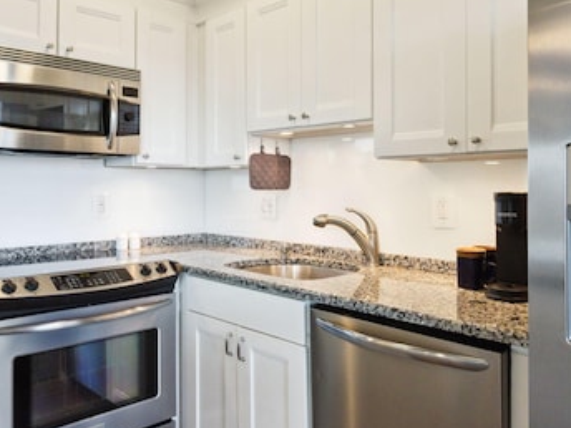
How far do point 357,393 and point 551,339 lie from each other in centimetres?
65

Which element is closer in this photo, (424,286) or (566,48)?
(566,48)

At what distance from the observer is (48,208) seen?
267cm

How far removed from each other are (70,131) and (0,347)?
1000 mm

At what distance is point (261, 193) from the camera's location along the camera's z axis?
2.95m

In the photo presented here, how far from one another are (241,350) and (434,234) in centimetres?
91

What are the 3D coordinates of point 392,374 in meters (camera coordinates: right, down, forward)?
(0.30, 0.45, 1.59)

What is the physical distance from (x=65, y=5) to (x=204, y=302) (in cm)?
154

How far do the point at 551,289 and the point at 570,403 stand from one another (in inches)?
9.3

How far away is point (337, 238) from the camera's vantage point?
2.62m

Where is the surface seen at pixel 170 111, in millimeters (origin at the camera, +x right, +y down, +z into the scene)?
(-640, -565, 2855)

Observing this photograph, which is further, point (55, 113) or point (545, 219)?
point (55, 113)

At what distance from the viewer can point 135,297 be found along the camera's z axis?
222 cm

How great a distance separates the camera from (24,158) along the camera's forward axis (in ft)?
8.39

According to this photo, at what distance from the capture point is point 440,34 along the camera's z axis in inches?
72.7

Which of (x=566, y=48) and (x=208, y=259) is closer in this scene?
(x=566, y=48)

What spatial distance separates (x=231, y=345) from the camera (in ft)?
6.98

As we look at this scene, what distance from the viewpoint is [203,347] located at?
2.28m

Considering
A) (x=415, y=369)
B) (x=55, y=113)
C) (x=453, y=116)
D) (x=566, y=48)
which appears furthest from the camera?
(x=55, y=113)

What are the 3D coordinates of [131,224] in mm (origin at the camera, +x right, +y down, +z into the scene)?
(-891, 59, 3007)

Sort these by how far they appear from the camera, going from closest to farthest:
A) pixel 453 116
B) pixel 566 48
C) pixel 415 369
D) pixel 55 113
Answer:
1. pixel 566 48
2. pixel 415 369
3. pixel 453 116
4. pixel 55 113

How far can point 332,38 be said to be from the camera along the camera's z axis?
2.20m

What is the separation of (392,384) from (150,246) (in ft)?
6.10
